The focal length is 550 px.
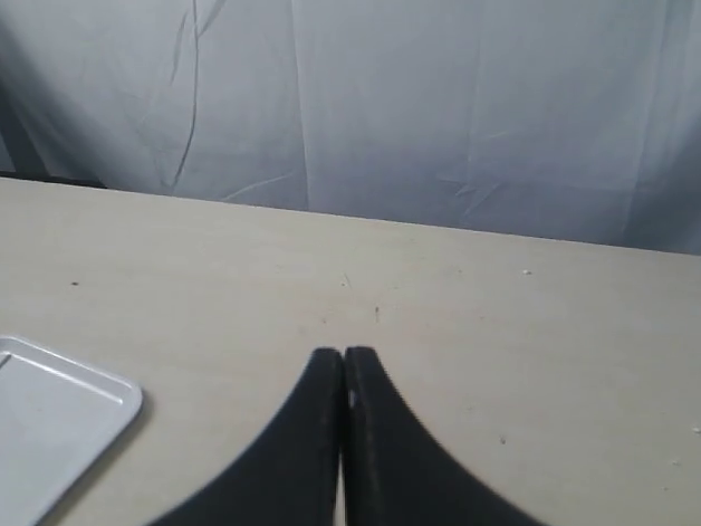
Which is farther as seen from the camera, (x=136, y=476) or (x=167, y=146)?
(x=167, y=146)

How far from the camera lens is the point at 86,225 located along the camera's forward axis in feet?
2.34

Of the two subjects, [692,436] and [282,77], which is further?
[282,77]

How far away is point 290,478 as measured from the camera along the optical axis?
0.07 meters

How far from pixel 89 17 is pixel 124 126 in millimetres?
166

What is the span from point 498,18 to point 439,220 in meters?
0.29

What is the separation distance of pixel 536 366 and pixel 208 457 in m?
0.30

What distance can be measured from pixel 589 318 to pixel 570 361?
0.235 ft

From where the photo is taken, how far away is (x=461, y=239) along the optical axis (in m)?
0.70

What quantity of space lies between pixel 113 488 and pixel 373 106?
557 millimetres

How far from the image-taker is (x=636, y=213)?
75.8cm

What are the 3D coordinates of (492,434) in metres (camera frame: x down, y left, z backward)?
(0.141, -0.117, -0.462)

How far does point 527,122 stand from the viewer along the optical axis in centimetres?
72.6

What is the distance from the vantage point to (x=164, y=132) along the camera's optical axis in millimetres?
871

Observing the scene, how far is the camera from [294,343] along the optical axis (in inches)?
21.44

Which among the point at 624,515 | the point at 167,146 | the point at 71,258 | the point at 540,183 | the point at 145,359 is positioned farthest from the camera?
the point at 167,146

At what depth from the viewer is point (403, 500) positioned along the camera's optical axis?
0.07 meters

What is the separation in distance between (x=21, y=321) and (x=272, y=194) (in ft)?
1.37

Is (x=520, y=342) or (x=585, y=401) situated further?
(x=520, y=342)

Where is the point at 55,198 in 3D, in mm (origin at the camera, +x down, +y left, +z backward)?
(-91, 413, -770)

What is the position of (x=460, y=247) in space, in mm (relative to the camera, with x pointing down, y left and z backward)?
(-19, -136, -680)

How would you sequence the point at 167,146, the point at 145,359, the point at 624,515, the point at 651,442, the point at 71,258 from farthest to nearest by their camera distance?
the point at 167,146 → the point at 71,258 → the point at 145,359 → the point at 651,442 → the point at 624,515

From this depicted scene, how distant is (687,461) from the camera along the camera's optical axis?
0.44m
